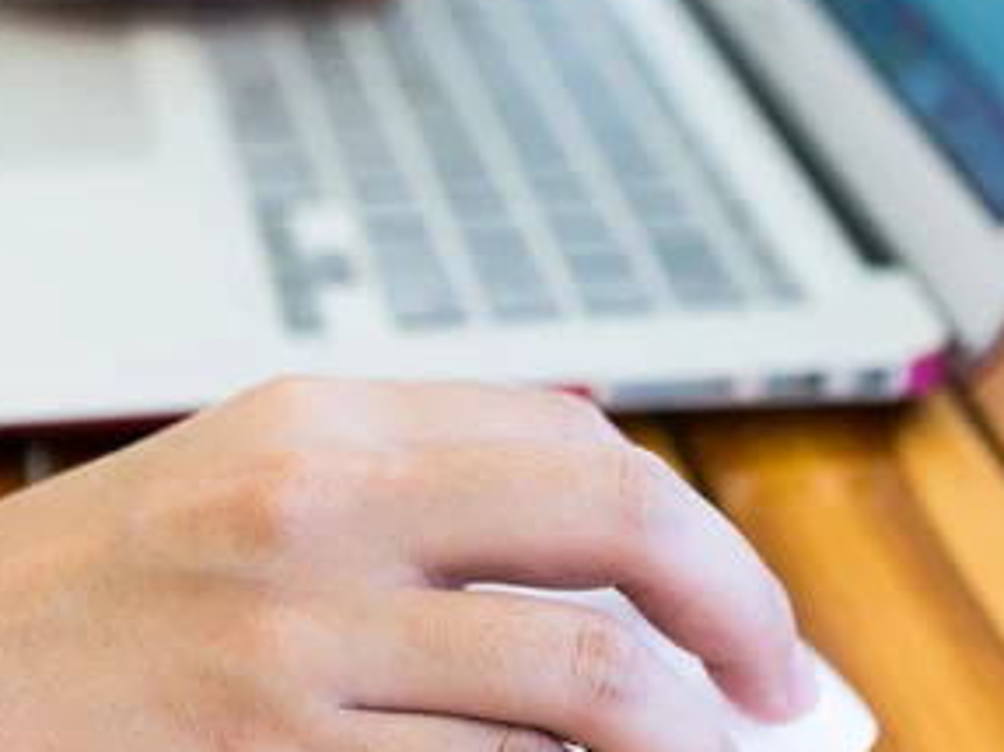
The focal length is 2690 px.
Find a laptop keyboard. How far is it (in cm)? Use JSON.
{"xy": [481, 145], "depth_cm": 59.2}
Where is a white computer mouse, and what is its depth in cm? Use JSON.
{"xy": [753, 736], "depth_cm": 45.5}
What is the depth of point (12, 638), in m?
0.439
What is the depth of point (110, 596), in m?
0.439
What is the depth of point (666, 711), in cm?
42.9
